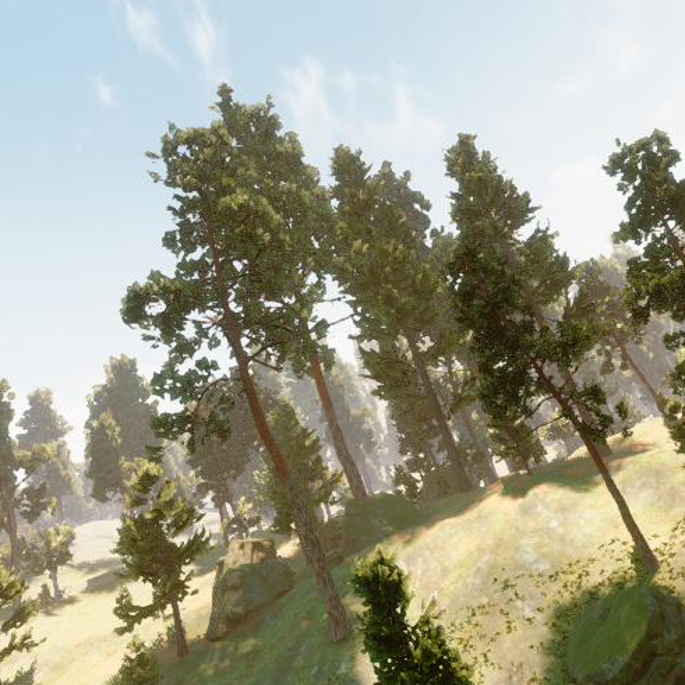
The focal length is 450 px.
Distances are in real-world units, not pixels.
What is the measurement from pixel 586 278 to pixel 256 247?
157 feet

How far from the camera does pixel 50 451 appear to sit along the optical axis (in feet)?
242

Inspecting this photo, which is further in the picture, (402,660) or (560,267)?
(560,267)

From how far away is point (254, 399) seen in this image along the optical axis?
1547 inches

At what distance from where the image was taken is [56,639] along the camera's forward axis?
52.5 m

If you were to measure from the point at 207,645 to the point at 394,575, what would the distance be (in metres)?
33.8

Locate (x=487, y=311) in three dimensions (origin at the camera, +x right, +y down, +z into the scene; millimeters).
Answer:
(10088, -2283, 30633)

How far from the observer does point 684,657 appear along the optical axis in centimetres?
2225

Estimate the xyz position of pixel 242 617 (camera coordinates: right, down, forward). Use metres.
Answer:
(-8.75, 23.83, 41.62)

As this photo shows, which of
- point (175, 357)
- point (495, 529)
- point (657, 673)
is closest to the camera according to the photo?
point (657, 673)

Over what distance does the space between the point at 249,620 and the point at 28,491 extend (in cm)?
4823

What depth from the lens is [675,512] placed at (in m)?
31.9

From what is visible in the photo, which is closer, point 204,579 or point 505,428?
point 505,428

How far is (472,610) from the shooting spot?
3368 centimetres

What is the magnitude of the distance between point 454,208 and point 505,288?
26.0m

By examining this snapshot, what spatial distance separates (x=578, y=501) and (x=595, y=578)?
7594 millimetres

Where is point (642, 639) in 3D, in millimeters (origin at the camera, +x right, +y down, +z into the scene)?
(14385, 14061, 22290)

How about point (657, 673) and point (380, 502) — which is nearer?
point (657, 673)

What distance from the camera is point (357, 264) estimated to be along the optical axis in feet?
178

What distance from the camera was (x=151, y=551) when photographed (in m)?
43.1

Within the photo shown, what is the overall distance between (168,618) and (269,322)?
33.5 meters

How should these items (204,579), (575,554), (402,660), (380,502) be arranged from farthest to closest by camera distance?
(204,579) > (380,502) > (575,554) > (402,660)

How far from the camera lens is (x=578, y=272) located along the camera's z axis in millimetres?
47885
